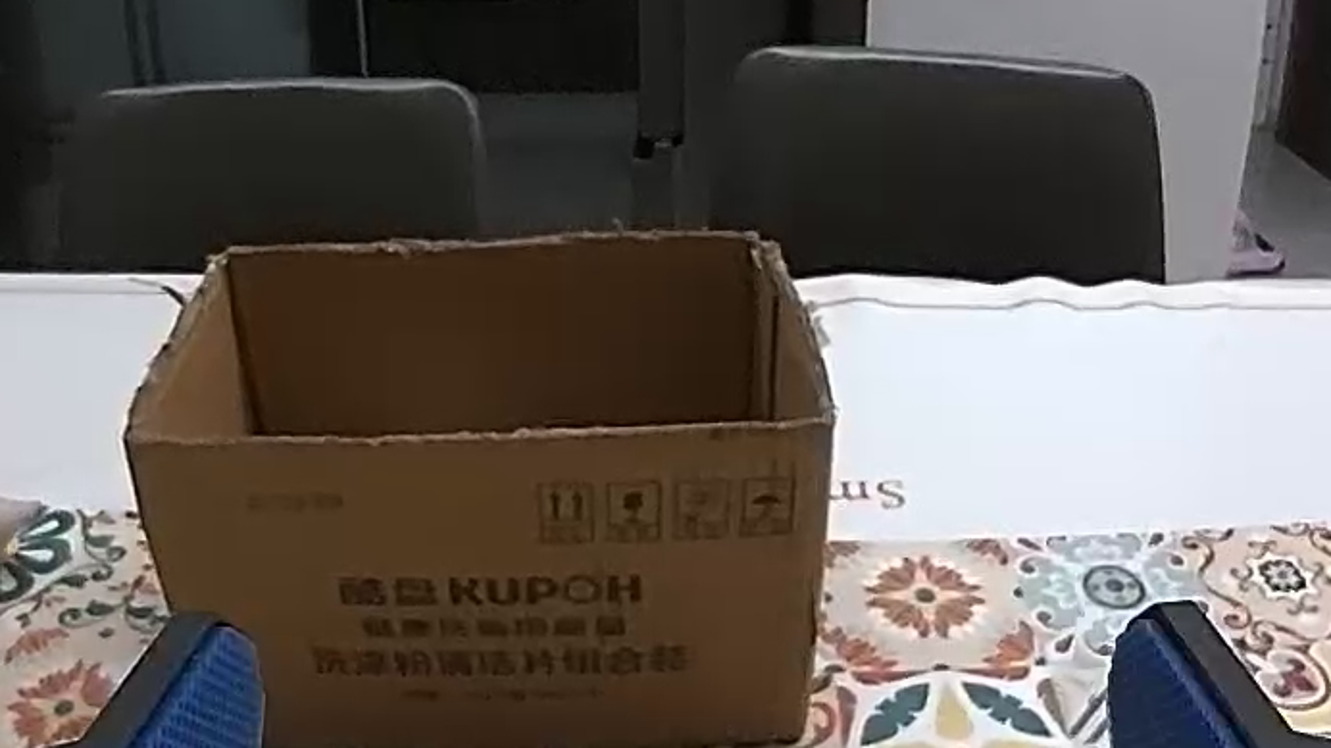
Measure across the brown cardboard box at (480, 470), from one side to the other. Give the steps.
True size ~ 20.1 cm
Edge pixels: (475, 243), (487, 747)
Size in the image = sqrt((487 - 475)**2 + (747 - 243)**2) = 504 px
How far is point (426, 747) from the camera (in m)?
0.417
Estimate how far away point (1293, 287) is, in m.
0.778
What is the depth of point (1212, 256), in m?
1.696
